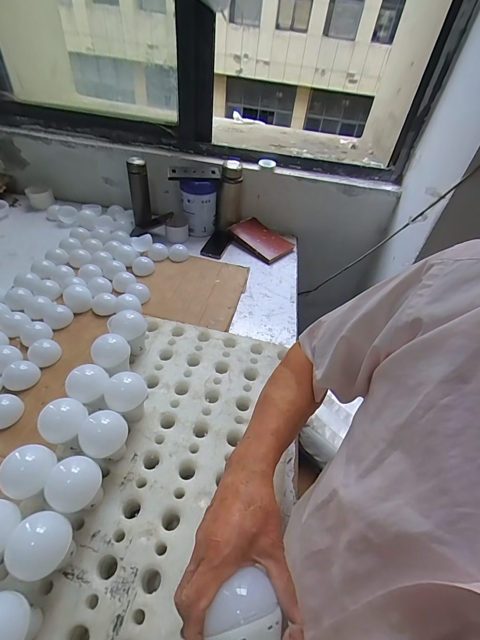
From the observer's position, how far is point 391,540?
22.8cm

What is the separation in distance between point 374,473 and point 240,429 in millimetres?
334

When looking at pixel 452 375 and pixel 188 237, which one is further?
pixel 188 237

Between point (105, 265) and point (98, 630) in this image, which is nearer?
point (98, 630)

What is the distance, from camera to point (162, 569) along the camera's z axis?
423 millimetres

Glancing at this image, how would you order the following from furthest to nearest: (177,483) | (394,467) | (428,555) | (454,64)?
(454,64) → (177,483) → (394,467) → (428,555)

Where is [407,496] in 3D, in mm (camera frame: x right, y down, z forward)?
(120, 126, 228)

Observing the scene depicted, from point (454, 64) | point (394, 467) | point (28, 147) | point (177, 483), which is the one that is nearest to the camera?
point (394, 467)

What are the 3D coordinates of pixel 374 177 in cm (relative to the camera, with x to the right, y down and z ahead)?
(47.2, -50.2, 112.0)

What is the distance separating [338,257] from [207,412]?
919 mm

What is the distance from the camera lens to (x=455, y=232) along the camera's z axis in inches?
35.11

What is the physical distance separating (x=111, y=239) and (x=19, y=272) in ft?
0.932

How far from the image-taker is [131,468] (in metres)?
0.504

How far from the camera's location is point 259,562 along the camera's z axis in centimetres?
27.5

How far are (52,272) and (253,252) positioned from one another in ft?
2.029

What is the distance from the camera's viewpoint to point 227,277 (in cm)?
100.5

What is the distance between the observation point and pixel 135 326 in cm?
62.7

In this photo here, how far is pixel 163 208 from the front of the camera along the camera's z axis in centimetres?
120.9

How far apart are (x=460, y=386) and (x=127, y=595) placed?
457mm

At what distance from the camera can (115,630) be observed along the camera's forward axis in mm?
377

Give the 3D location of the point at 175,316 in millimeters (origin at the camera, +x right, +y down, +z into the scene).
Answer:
(-171, -10, 849)

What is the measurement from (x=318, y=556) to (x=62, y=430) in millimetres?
378

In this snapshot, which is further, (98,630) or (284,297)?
(284,297)
